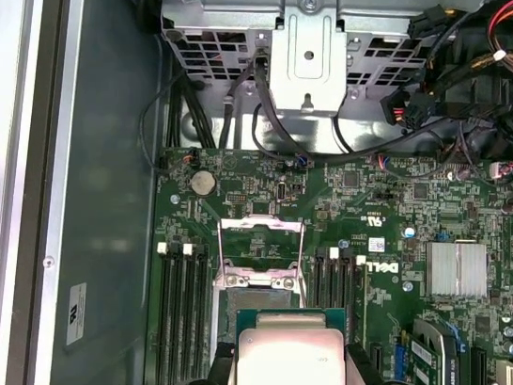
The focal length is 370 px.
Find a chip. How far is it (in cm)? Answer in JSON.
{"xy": [350, 176], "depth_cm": 31.1}
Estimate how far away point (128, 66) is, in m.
0.242
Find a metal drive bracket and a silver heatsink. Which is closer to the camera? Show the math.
Metal drive bracket: at (307, 76), depth: about 23.4 cm
Silver heatsink: at (458, 265), depth: about 29.3 cm
Compare the depths: 23.4 < 29.3
Answer: metal drive bracket
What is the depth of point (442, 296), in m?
0.300
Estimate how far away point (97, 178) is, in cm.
20.4
